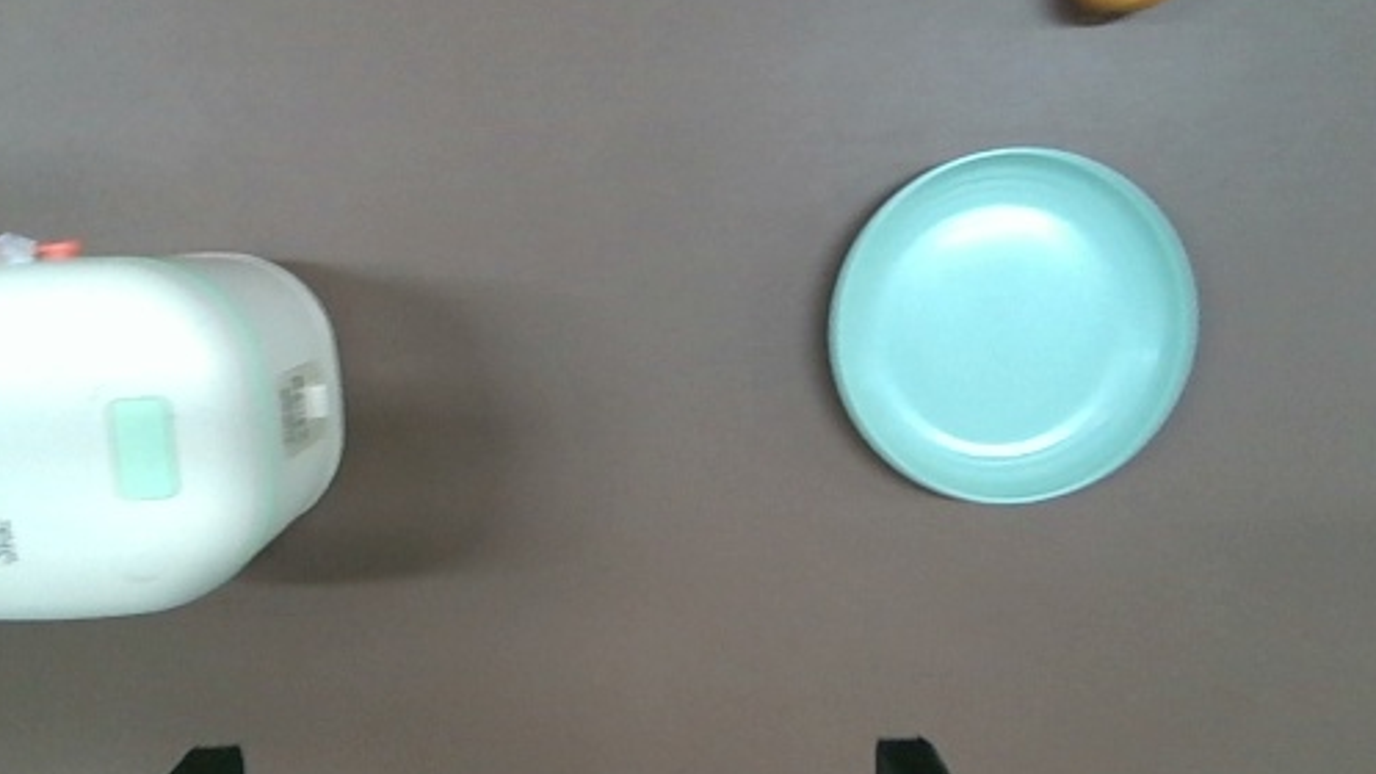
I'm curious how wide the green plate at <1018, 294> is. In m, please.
From the image, the width of the green plate at <1018, 294> is estimated at 0.200 m.
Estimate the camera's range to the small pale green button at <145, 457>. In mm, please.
The small pale green button at <145, 457> has a depth from the camera of 457 mm.
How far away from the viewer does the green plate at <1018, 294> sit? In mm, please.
Seen from the camera, the green plate at <1018, 294> lies at a depth of 603 mm.
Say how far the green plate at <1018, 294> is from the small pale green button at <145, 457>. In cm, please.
The vector from the green plate at <1018, 294> to the small pale green button at <145, 457> has a length of 45.9 cm.
